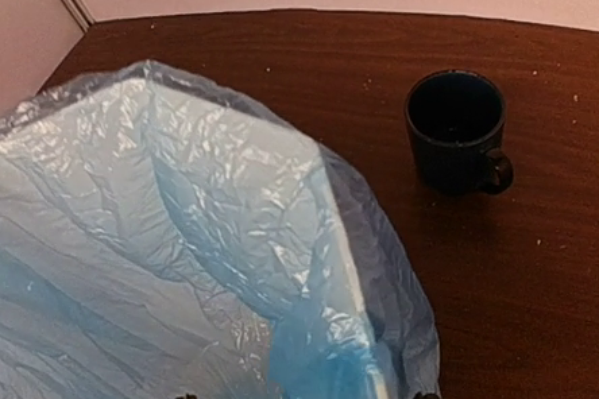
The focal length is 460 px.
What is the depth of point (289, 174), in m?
0.127
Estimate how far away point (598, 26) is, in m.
0.489
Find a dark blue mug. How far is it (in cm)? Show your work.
Location: (458, 130)
Endpoints: (450, 71), (465, 194)
Apparent size = sqrt((465 - 450)**2 + (194 - 71)**2) = 124 px
True size ~ 11.5 cm
Distance = focal length * true size / apparent size = 460 * 11.5 / 124 = 42.7 cm
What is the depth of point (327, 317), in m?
0.101
